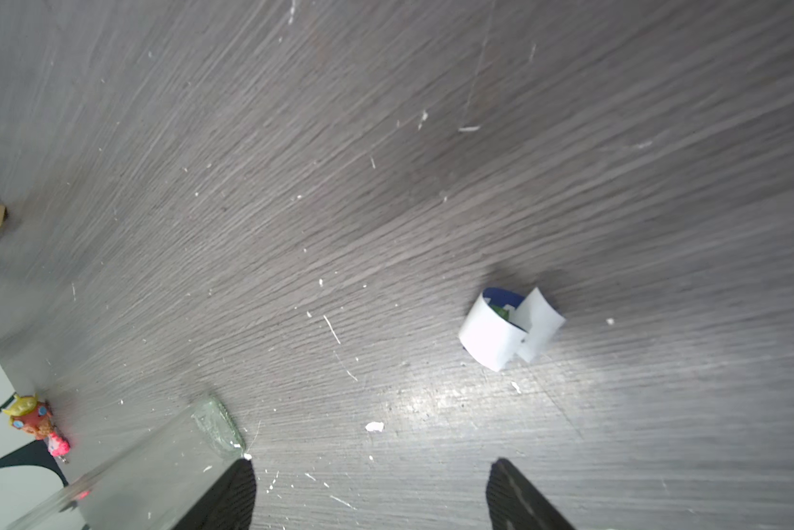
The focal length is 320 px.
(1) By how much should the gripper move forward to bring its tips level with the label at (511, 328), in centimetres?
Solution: That'd be 3.4 centimetres.
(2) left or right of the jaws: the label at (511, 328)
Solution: Right, as far as I can tell.
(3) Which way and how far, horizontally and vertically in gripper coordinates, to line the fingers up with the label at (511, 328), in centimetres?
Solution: You'd move 4.6 centimetres right and 2.5 centimetres up.
